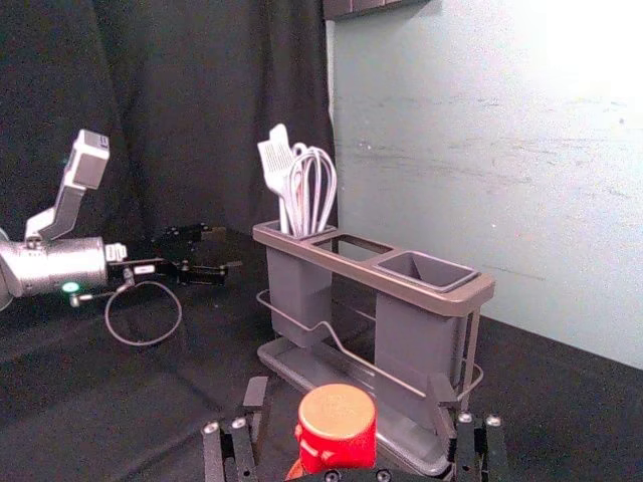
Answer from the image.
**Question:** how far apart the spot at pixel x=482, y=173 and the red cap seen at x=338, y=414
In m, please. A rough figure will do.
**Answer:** 0.75 metres

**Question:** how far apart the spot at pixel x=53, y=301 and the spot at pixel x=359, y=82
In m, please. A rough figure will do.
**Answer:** 0.76 metres

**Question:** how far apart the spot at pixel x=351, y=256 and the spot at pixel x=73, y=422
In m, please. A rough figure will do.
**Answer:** 0.80 metres

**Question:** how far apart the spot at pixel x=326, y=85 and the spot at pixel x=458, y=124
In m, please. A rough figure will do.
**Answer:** 0.35 metres

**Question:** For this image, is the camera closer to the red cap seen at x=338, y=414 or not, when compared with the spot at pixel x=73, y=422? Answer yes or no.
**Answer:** yes

